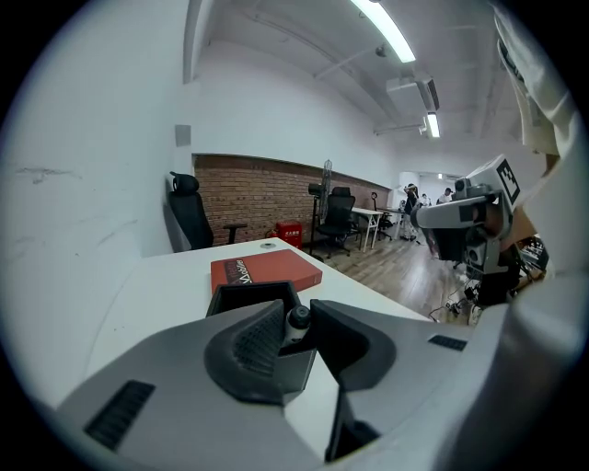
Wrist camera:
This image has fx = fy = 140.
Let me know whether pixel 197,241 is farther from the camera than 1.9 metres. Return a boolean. False
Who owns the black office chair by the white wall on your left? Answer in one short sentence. I can't tell from the photo who owns that chair.
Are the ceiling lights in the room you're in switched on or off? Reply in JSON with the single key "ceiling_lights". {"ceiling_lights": "on"}
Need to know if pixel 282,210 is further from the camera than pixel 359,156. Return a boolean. False
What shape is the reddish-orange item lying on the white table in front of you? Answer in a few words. A flat rectangular box shape
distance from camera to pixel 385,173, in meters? 3.41 metres.
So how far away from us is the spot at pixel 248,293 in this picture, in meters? 0.15 metres.
